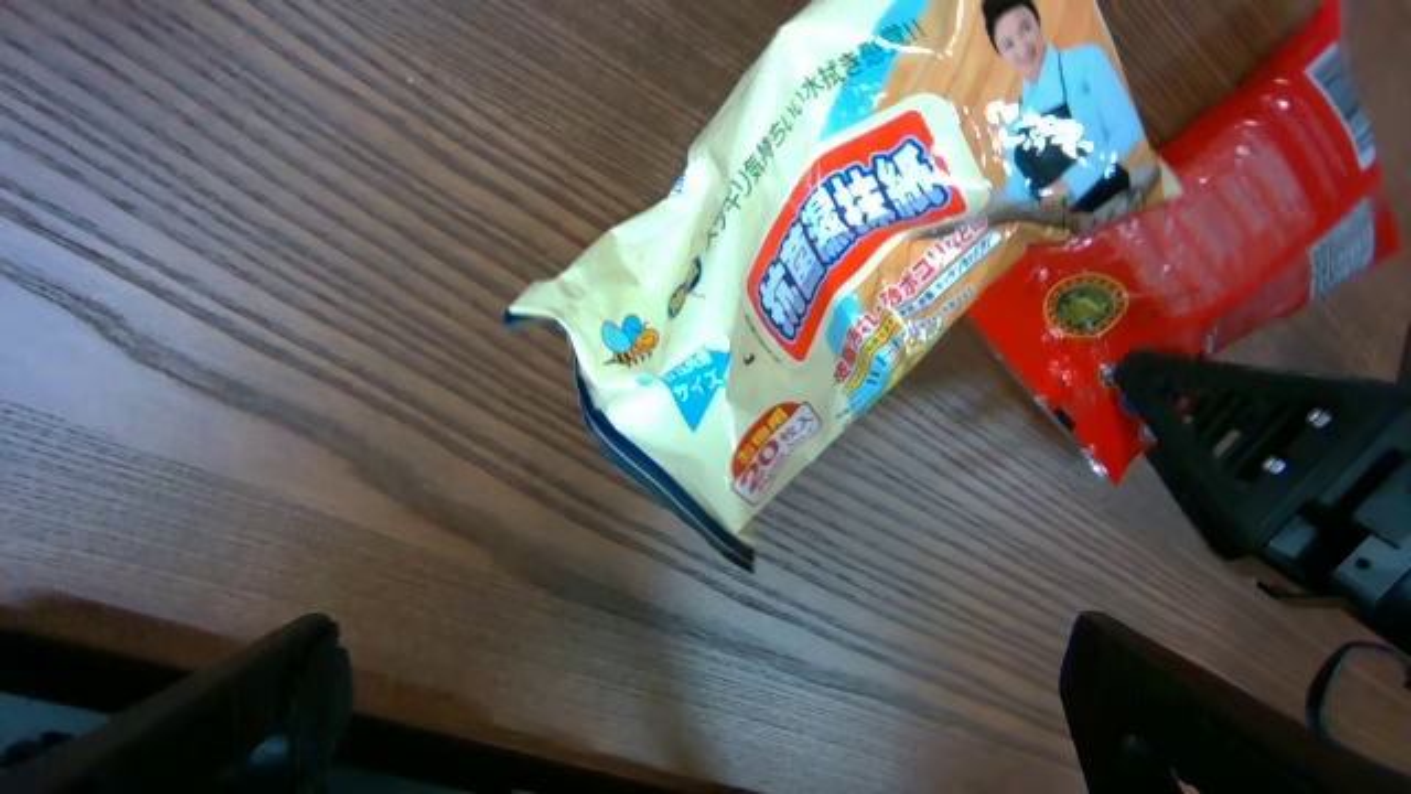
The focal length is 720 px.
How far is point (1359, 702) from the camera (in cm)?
47.9
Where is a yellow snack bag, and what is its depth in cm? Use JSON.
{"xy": [922, 140], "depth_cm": 21.1}
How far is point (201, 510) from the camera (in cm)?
24.0
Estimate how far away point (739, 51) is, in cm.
22.4
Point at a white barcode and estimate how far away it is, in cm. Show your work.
Position in the image: (1330, 76)
Edges: (1321, 55), (1367, 167)
Apparent size = √((1367 − 1321)² + (167 − 55)²) = 121 px
True size ≈ 4.4 cm
Depth = focal length × true size ÷ apparent size = 720 × 4.4 ÷ 121 = 26.2 cm
